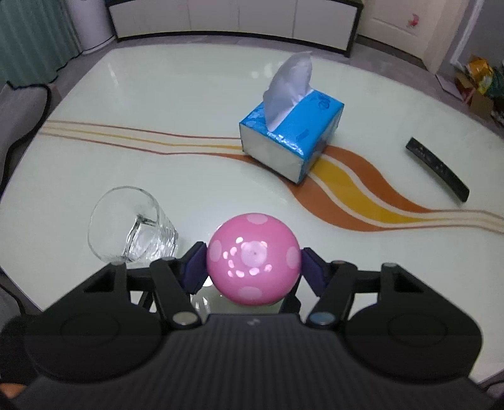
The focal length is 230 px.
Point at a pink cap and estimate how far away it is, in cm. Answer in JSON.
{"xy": [254, 254], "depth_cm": 12.3}
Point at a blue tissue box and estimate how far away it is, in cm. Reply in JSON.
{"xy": [289, 150], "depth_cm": 27.1}
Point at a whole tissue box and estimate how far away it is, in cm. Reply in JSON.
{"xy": [286, 133], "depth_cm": 27.5}
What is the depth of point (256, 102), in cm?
41.9
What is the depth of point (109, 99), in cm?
42.4
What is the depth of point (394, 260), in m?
0.280
